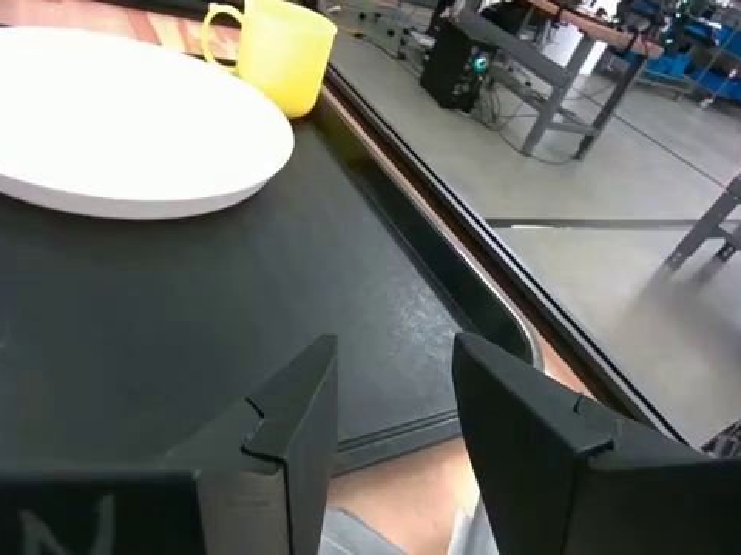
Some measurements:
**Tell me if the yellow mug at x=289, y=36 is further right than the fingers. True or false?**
false

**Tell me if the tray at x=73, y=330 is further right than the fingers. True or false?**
false

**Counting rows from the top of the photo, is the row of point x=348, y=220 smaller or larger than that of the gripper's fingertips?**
smaller

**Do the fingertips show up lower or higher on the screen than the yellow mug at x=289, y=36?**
lower

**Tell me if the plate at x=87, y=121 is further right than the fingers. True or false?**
false

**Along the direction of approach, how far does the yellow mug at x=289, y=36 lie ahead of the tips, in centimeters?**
about 40 centimeters

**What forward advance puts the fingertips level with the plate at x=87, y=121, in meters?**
about 0.30 meters

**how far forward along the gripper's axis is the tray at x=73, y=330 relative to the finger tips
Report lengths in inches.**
about 5 inches

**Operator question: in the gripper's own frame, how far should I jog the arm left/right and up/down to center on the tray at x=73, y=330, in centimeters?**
left 15 centimeters and down 5 centimeters

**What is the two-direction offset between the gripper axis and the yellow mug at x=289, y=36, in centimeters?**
left 7 centimeters and up 10 centimeters

